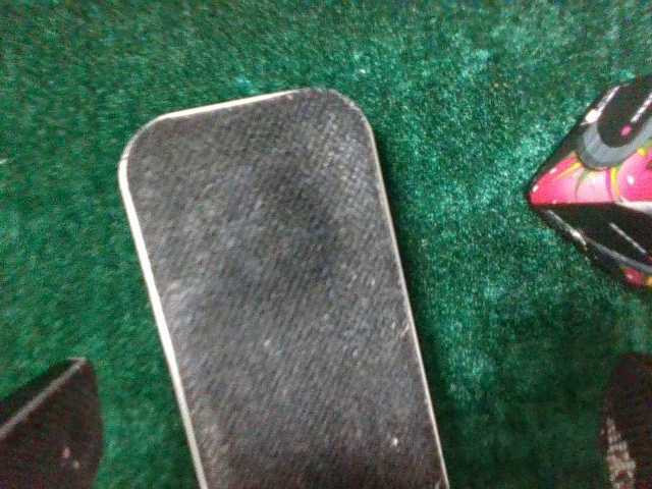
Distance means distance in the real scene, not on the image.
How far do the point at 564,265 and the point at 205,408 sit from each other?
0.106 m

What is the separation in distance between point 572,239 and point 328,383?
0.080m

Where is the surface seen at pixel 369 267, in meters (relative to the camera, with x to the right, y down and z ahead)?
(0.008, 0.004, 0.135)

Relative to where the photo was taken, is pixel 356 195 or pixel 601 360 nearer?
pixel 356 195

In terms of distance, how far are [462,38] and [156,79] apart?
0.082 m

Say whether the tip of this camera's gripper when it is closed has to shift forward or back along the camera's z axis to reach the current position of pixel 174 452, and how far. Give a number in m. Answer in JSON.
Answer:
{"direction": "forward", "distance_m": 0.042}

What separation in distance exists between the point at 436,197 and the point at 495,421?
0.217ft

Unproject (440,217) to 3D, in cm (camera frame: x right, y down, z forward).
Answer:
(3.0, -0.8, 17.0)

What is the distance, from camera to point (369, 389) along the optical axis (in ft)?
0.452

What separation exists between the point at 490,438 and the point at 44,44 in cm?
15.8

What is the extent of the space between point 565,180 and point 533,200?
0.62 inches

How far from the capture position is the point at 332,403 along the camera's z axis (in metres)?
0.137

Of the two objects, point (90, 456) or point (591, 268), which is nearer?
point (90, 456)

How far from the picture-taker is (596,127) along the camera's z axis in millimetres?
147

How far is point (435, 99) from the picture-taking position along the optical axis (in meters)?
0.168

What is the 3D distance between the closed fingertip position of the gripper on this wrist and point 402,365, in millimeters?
20

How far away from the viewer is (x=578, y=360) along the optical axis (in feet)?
0.586

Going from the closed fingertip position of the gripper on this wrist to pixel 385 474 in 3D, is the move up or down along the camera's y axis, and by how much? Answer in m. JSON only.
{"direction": "down", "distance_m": 0.021}

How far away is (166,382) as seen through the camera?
16.4 centimetres

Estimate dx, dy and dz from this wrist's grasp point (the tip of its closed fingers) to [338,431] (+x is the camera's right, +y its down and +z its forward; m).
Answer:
(-0.002, 0.011, 0.014)

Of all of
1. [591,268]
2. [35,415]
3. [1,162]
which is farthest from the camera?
[591,268]

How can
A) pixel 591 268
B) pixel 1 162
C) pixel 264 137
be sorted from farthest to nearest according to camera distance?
pixel 591 268 → pixel 1 162 → pixel 264 137

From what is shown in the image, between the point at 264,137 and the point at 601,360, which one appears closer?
the point at 264,137

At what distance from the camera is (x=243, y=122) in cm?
12.9

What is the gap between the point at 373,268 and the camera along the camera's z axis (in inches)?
5.33

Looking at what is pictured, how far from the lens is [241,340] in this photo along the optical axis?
0.134 meters

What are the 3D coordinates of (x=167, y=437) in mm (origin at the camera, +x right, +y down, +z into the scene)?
(-44, 50, 166)
